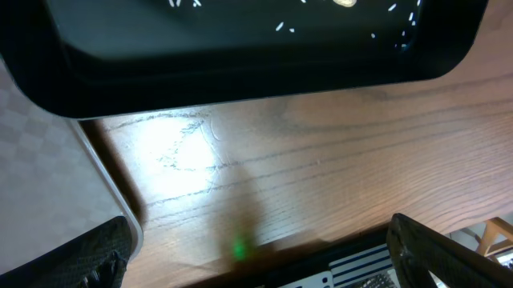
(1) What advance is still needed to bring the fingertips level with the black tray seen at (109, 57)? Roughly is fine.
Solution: Roughly 4 inches
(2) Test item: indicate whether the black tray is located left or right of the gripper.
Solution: Left
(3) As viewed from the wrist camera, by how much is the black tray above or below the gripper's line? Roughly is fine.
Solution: 2 inches up
